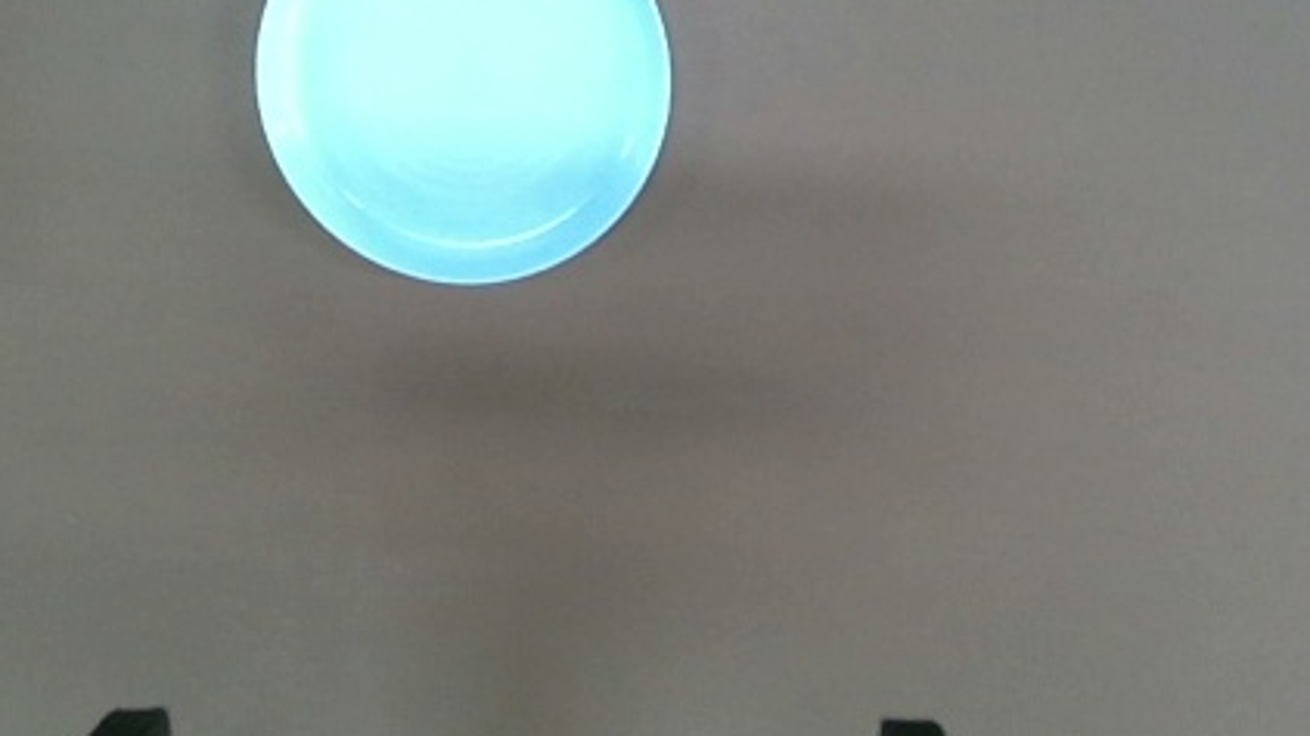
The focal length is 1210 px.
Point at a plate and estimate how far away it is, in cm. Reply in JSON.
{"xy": [460, 41], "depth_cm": 54.8}
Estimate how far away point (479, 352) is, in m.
0.60
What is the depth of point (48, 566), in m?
0.62
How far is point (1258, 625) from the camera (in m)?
0.67
